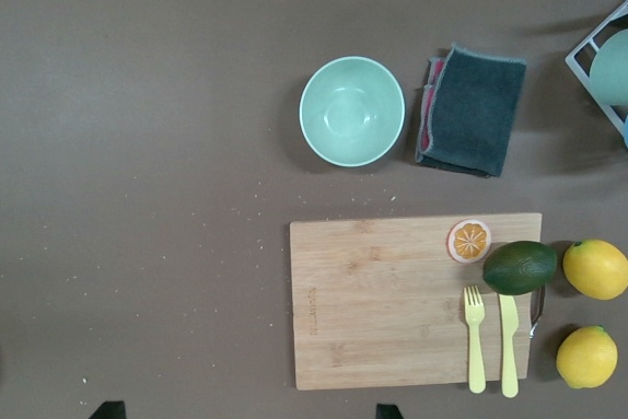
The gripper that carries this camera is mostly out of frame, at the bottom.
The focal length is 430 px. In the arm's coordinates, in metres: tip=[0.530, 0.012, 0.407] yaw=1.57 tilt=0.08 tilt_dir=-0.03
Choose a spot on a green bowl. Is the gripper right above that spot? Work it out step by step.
Green bowl: pixel (351, 104)
Going straight down, the gripper lands at: (272, 245)
Error right in the picture: about 0.099 m
Error up in the picture: about 0.175 m
Picture right, in the arm's axes = (cos(yaw), sin(yaw)) = (cos(1.57), sin(1.57)) = (0.001, 1.000)
Picture up, in the arm's axes = (-sin(yaw), cos(yaw)) = (-1.000, 0.001)
Move = error right * picture right + error up * picture up = 0.099 * (0.001, 1.000) + 0.175 * (-1.000, 0.001) = (-0.175, 0.099) m
New position = tip + move = (0.530, 0.012) + (-0.175, 0.099) = (0.355, 0.111) m
Distance to move = sqrt((-0.175)^2 + 0.099^2) = 0.201 m
Lined up (within 0.02 m)? 0.201 >= 0.02, so no
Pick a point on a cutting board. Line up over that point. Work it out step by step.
Cutting board: pixel (379, 312)
Going straight down, the gripper lands at: (272, 245)
Error right in the picture: about 0.143 m
Error up in the picture: about -0.092 m
Picture right, in the arm's axes = (cos(yaw), sin(yaw)) = (cos(1.57), sin(1.57)) = (0.001, 1.000)
Picture up, in the arm's axes = (-sin(yaw), cos(yaw)) = (-1.000, 0.001)
Move = error right * picture right + error up * picture up = 0.143 * (0.001, 1.000) + (-0.092) * (-1.000, 0.001) = (0.092, 0.143) m
New position = tip + move = (0.530, 0.012) + (0.092, 0.143) = (0.622, 0.155) m
Distance to move = sqrt(0.092^2 + 0.143^2) = 0.170 m
Already lined up (within 0.02 m)? 0.170 >= 0.02, so no
